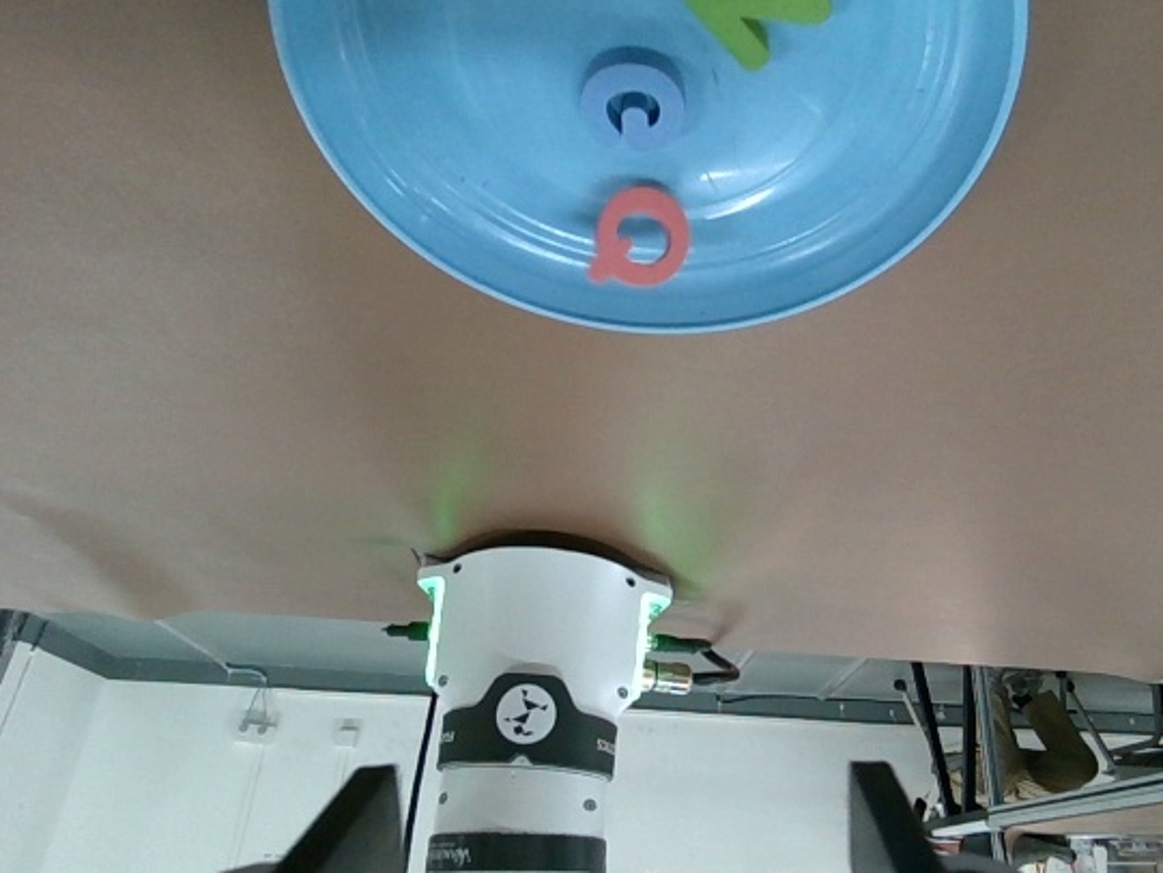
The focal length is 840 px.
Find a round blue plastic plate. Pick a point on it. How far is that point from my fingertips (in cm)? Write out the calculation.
Where the fingertips would meet: pixel (625, 783), depth ≈ 16.4 cm
Round blue plastic plate: pixel (439, 74), depth ≈ 24.0 cm
Forward = object depth − fingertip depth = 24.0 − 16.4 = 7.6 cm
Right of the fingertips ≈ -5.9 cm
Down from the fingertips ≈ -17.8 cm
Distance = √(forward² + right² + down²) = √(7.6² + (-5.9)² + (-17.8)²) = 20.2 cm
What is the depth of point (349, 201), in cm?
29.5
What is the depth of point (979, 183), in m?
0.28
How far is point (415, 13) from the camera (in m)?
0.22
